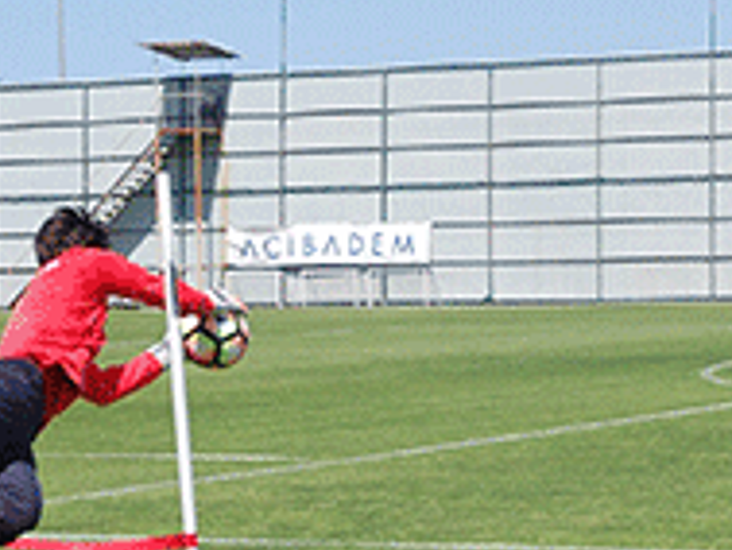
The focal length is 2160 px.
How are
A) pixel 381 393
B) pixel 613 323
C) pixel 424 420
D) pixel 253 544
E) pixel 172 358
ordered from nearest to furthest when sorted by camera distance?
pixel 172 358 → pixel 253 544 → pixel 424 420 → pixel 381 393 → pixel 613 323

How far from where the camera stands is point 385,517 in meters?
15.2

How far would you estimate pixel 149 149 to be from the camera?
7668cm

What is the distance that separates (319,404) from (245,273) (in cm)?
4952

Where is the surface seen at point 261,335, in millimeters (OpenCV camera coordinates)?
(-2226, 1283, 46098)

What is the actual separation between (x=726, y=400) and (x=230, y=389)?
708 cm

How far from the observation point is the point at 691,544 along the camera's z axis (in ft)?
44.2

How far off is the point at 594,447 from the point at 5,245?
5873 centimetres

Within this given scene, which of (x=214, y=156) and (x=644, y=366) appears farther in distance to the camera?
(x=214, y=156)

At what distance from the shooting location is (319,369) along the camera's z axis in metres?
32.6

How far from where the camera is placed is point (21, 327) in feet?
27.1

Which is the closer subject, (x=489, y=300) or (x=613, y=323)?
(x=613, y=323)

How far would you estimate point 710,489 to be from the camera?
644 inches

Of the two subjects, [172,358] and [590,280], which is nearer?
[172,358]

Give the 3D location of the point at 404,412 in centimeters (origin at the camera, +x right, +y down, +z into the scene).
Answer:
(44, 157, 2451)

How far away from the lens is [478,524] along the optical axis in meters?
14.7

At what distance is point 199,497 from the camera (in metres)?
16.7

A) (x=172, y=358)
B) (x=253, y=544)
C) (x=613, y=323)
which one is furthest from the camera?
(x=613, y=323)

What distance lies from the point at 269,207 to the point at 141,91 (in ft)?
20.6

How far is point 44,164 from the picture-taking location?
7787 cm

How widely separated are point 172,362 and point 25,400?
0.92 meters

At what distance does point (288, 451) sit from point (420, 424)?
9.63 ft

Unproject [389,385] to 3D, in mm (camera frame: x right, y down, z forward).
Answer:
(315, 1488, 29033)
